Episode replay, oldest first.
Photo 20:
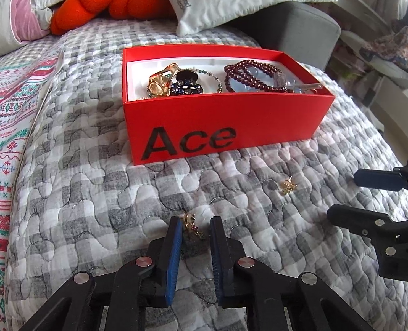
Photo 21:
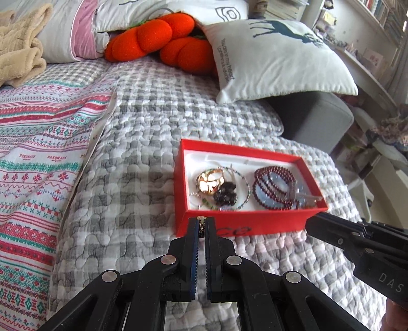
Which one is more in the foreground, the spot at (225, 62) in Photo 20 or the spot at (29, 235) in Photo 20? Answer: The spot at (29, 235) in Photo 20
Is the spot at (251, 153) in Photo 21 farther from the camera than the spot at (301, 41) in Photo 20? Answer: No
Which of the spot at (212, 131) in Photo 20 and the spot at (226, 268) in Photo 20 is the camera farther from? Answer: The spot at (212, 131) in Photo 20
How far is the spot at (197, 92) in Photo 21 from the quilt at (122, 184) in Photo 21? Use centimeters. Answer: ~35.1 cm
